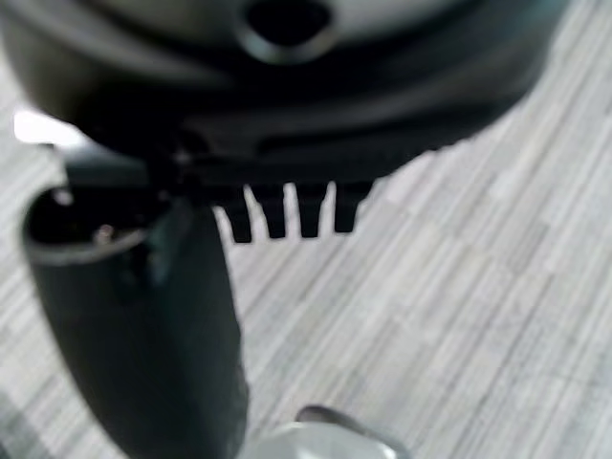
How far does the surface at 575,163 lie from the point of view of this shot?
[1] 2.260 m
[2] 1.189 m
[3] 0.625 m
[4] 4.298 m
3
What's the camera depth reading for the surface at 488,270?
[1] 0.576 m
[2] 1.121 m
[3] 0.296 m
1
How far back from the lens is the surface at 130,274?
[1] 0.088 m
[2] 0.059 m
2
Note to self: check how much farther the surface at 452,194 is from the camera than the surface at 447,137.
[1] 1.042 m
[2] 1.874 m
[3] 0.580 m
3
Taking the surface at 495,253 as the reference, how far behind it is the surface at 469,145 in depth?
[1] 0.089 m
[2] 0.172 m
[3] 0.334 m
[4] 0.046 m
1
